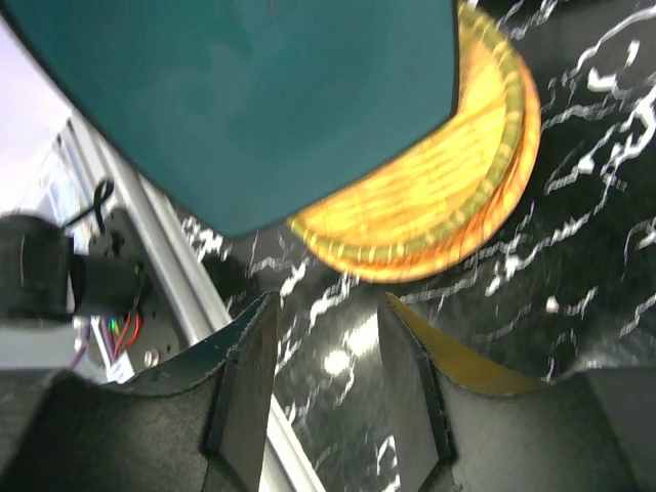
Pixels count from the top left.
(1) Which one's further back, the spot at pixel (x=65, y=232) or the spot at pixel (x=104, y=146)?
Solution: spot at pixel (x=104, y=146)
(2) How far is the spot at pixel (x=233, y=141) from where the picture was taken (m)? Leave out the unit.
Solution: 0.21
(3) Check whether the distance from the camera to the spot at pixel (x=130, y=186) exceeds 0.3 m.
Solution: Yes.
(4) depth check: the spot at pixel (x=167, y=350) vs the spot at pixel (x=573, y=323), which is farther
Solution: spot at pixel (x=167, y=350)
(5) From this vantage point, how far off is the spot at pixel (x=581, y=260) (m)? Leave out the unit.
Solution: 0.22
